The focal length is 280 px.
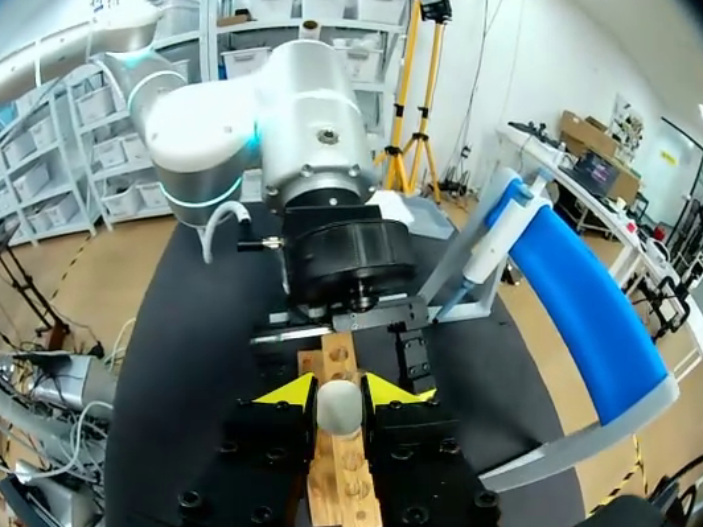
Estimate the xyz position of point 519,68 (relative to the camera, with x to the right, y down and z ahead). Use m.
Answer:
(1.620, -1.879, 1.798)

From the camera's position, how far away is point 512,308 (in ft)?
4.978

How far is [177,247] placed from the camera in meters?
0.533

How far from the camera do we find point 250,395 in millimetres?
329

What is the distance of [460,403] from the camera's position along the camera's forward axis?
33.9 centimetres

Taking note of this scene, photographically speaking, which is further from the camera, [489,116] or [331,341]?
[489,116]

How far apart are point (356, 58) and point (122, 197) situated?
74.20 inches

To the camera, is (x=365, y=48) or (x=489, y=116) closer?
(x=365, y=48)

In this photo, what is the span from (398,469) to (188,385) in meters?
0.376

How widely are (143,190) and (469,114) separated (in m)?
2.778

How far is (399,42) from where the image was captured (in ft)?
4.894

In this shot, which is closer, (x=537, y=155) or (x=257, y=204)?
(x=257, y=204)

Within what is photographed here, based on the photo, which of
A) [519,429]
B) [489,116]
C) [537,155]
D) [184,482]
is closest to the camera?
[184,482]

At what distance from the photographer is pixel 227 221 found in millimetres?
617

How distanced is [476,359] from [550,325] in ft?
4.964

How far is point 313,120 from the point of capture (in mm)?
190

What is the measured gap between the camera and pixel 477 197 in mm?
2544

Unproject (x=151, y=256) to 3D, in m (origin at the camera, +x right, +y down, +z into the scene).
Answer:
(-1.372, -0.061, 1.562)

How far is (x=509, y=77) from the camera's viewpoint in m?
1.874

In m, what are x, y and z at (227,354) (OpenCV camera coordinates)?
(-0.183, 0.134, 0.370)

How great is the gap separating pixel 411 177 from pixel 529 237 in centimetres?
194.7

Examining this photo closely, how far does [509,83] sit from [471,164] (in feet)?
3.174

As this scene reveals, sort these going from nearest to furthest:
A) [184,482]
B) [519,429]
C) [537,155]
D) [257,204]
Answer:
[184,482], [519,429], [257,204], [537,155]
